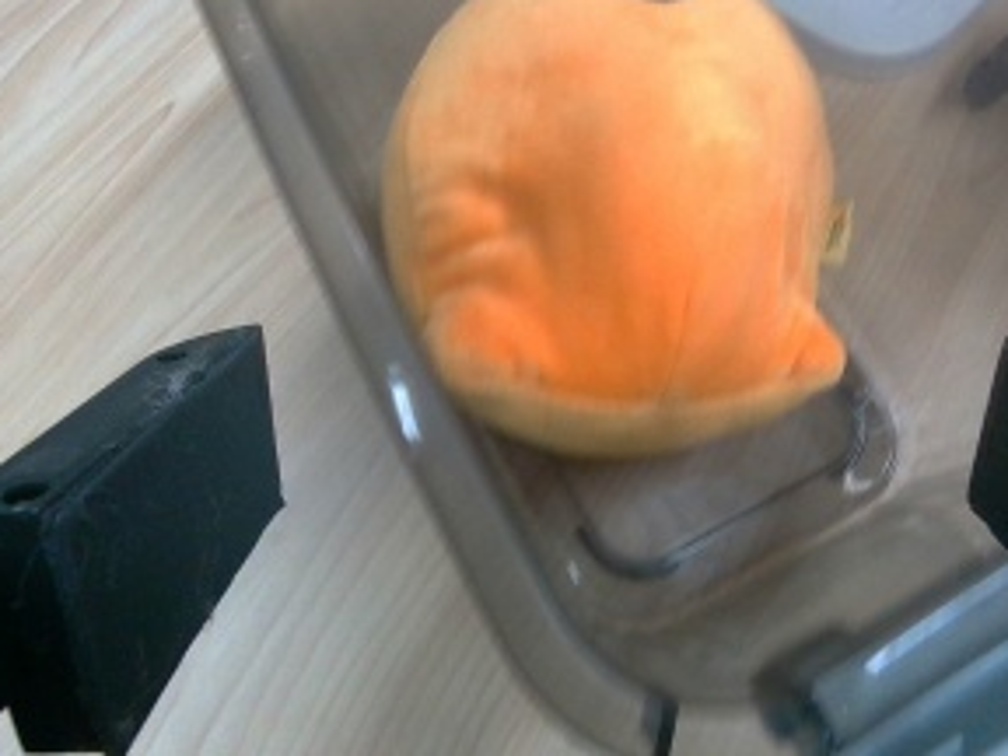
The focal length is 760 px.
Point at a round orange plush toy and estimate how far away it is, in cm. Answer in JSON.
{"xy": [607, 166], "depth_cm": 16.8}
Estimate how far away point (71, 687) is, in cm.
6.2
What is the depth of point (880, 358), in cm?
26.5
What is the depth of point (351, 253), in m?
0.278
